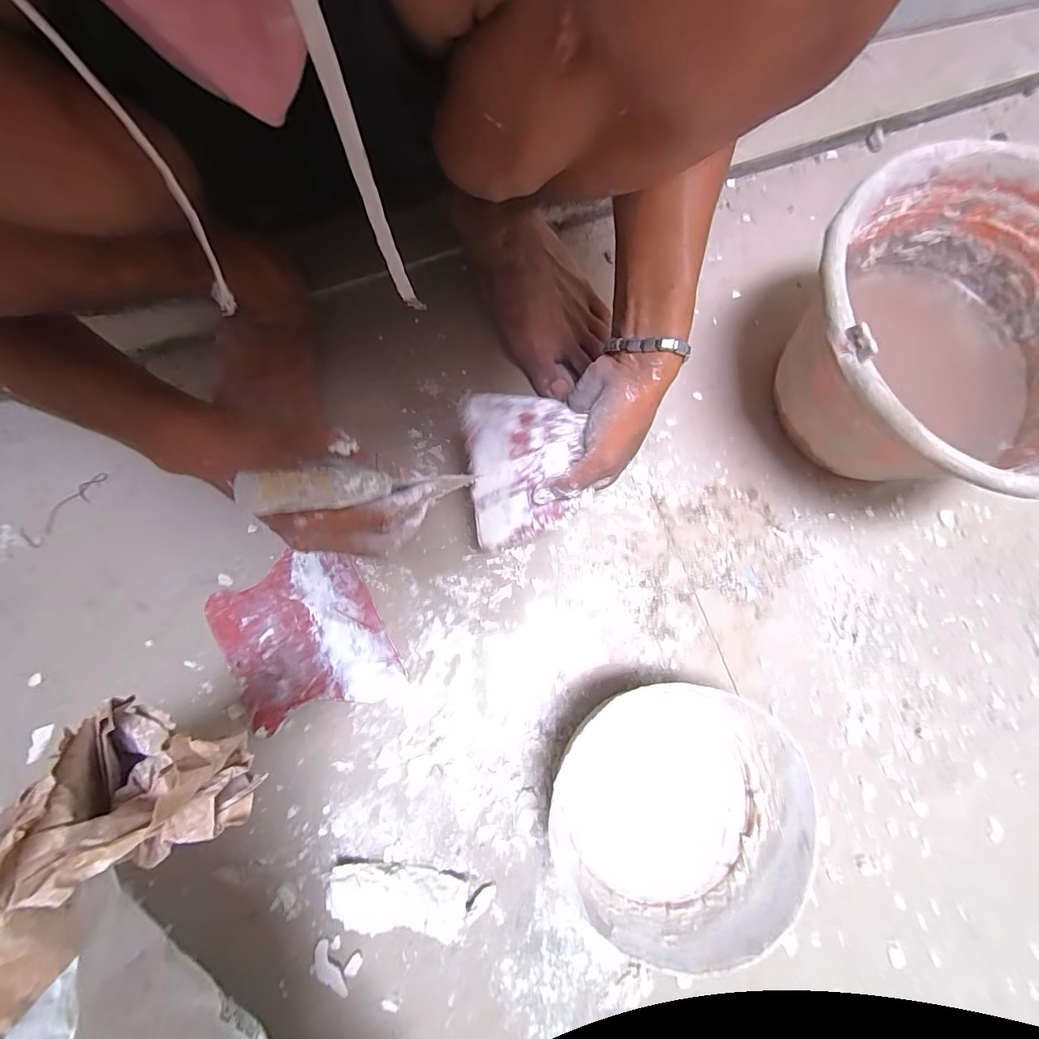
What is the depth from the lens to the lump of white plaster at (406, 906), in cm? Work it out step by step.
Edge pixels: (326, 893), (467, 908)
Actual size across the view ≈ 11.3 cm
Size in the image = √((467 - 326)² + (908 - 893)²) = 142 px
Focal length ≈ 470 px
Depth = focal length · actual size / size in the image = 470 · 11.3 / 142 = 37.4 cm
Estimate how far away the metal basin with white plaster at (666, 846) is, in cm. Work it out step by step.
Edge pixels: (682, 681), (682, 974)
Actual size across the view ≈ 23.0 cm
Size in the image = 974 - 681 = 293 px
Depth = focal length · actual size / size in the image = 470 · 23.0 / 293 = 36.9 cm
